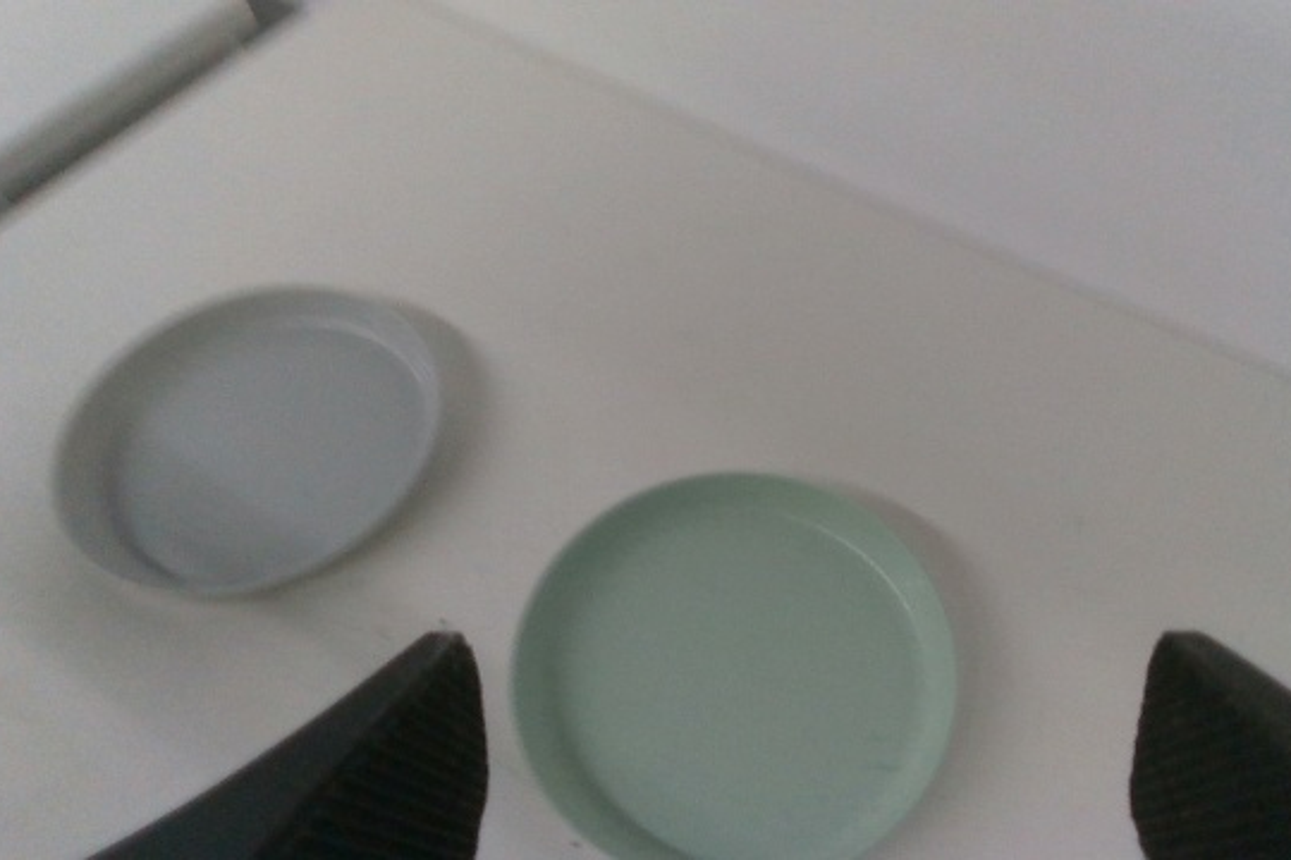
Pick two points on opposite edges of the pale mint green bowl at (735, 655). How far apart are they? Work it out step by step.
Actual size ≈ 18.7 cm
Opposite edges: (515, 666), (955, 666)
Apparent size = 955 − 515 = 440 px
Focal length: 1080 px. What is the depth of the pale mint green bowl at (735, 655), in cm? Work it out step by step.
Depth = focal length × actual size / apparent size = 1080 × 18.7 / 440 = 45.9 cm
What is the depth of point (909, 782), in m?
0.44
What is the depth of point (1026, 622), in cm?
49.0
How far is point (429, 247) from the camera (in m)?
0.63
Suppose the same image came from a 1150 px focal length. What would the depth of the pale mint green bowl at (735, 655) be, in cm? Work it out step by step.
Depth = focal length × actual size / apparent size = 1150 × 18.7 / 440 = 48.9 cm
